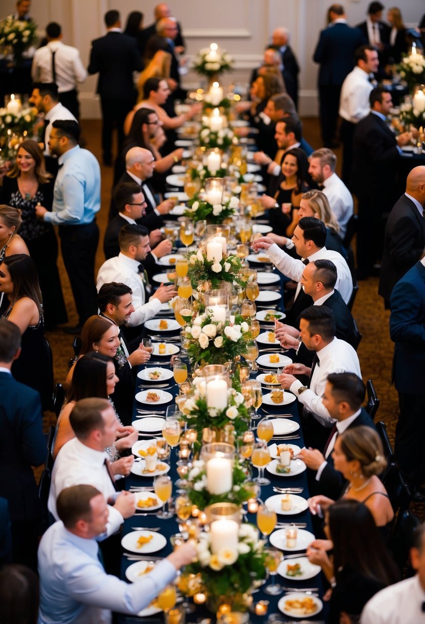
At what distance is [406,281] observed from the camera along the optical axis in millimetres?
4953

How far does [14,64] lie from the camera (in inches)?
488

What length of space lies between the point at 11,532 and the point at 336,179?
14.9 feet

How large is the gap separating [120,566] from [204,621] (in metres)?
0.92

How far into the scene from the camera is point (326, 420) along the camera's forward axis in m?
4.53

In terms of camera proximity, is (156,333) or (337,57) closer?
(156,333)

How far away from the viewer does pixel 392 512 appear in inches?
142

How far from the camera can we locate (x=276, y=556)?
10.1 feet

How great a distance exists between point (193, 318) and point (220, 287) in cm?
61

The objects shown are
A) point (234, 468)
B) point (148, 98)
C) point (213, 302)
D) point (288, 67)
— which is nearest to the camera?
point (234, 468)

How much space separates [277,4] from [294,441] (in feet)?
38.5

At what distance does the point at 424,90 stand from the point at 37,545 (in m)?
6.87

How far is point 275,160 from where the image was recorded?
346 inches

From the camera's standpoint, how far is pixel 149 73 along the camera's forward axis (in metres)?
9.79

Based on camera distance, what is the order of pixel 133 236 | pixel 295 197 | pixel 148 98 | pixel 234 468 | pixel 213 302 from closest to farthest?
pixel 234 468, pixel 213 302, pixel 133 236, pixel 295 197, pixel 148 98

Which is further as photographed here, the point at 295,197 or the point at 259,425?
the point at 295,197

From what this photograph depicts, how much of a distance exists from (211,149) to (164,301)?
353 centimetres

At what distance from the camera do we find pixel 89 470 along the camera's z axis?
3590 mm

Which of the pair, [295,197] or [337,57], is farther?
[337,57]

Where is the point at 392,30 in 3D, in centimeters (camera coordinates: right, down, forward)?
(293, -458, 1357)

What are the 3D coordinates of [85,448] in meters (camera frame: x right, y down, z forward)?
(-0.55, 0.59, 3.63)

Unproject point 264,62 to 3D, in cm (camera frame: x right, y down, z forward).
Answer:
(70, -334, 1119)

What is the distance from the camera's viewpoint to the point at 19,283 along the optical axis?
5.13 meters
